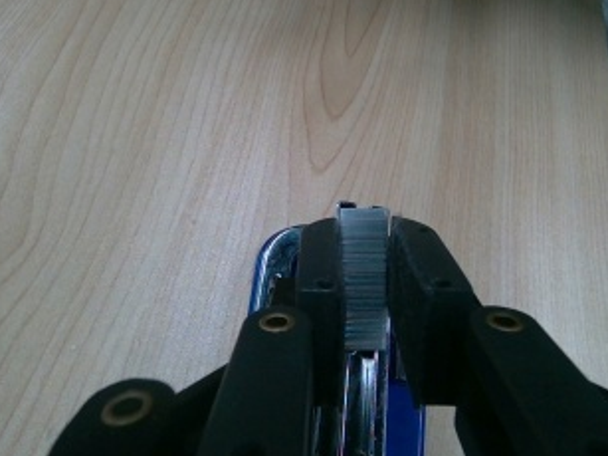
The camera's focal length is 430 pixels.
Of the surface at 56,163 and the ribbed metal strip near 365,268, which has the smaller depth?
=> The ribbed metal strip near 365,268
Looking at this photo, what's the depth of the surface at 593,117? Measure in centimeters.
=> Roughly 19.8 cm
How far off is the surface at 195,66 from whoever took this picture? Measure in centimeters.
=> Roughly 18.9 cm
